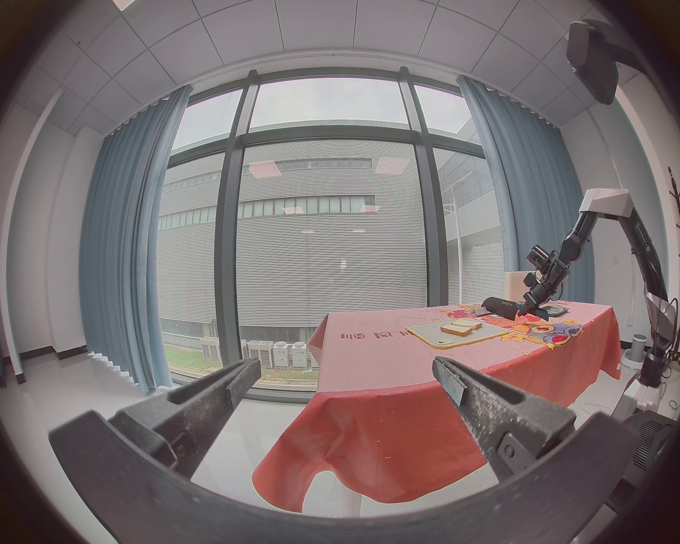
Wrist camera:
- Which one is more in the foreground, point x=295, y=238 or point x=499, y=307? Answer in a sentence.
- From the camera's viewpoint, the closer of point x=295, y=238 and point x=499, y=307 is point x=499, y=307.
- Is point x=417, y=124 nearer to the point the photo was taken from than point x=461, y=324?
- No.
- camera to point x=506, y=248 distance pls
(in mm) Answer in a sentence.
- Seen from the camera, point x=506, y=248 lies at a depth of 1033 mm.
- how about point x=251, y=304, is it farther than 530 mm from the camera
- Yes.
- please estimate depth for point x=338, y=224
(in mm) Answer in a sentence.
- The distance from the camera to point x=338, y=224 is 1249 mm.
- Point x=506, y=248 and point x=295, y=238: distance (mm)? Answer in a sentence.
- Measured in 3D, the distance from point x=506, y=248 to point x=295, y=238 is 1519 mm.
